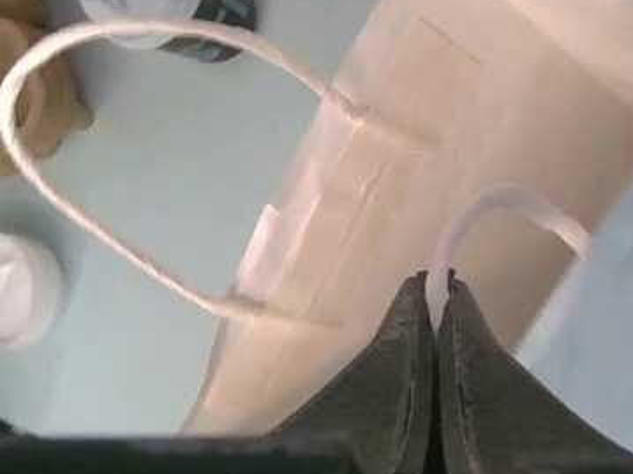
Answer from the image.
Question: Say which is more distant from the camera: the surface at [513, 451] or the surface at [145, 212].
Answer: The surface at [145, 212]

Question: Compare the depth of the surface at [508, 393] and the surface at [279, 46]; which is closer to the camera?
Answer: The surface at [508, 393]

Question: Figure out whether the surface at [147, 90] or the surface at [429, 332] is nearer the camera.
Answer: The surface at [429, 332]

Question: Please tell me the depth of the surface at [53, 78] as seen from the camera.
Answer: Approx. 23.0 inches

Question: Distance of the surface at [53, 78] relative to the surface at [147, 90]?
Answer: Approx. 2.7 inches

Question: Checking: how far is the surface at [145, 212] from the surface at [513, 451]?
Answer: Approx. 22.2 inches

